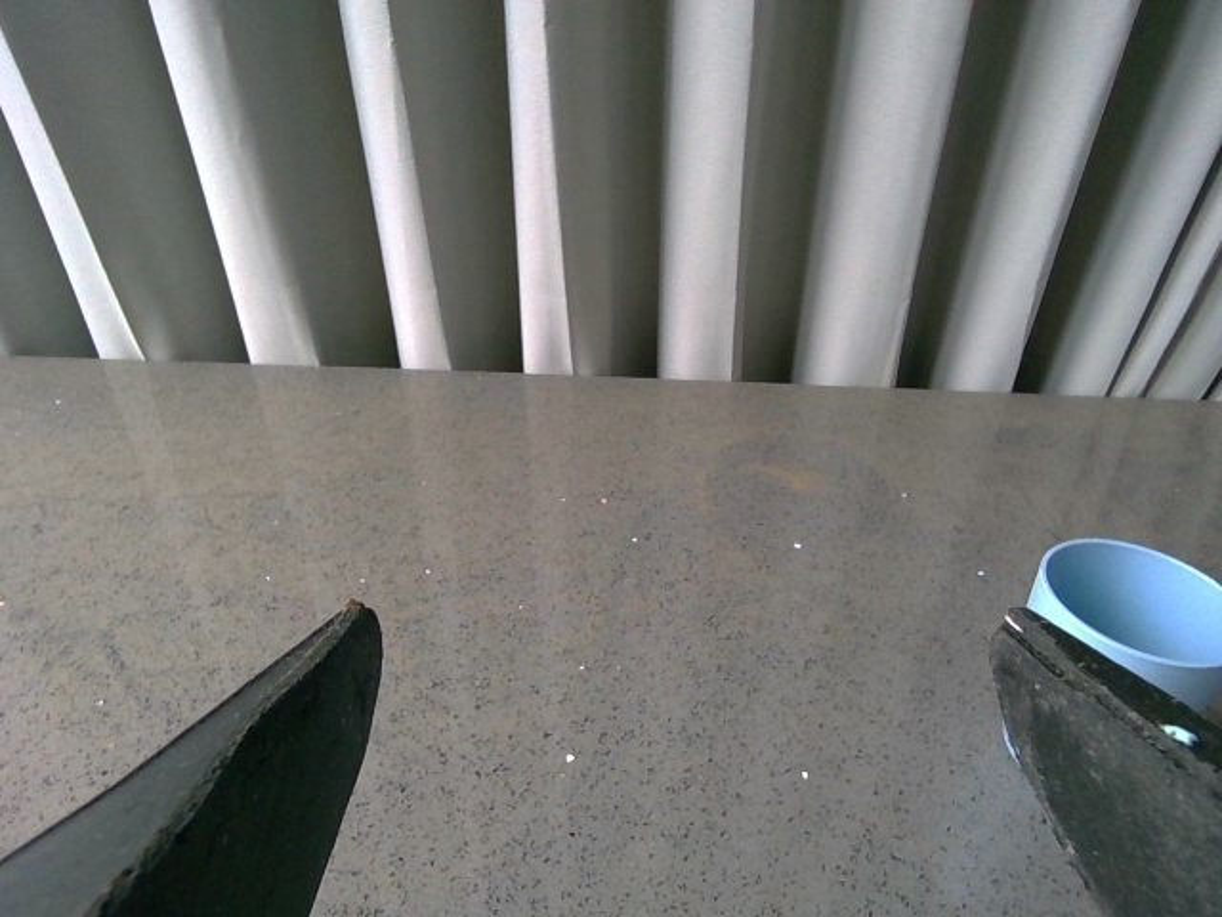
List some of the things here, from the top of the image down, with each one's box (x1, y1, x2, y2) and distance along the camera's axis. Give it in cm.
1. grey curtain: [0, 0, 1222, 399], 61.9 cm
2. light blue cup: [1027, 539, 1222, 711], 34.0 cm

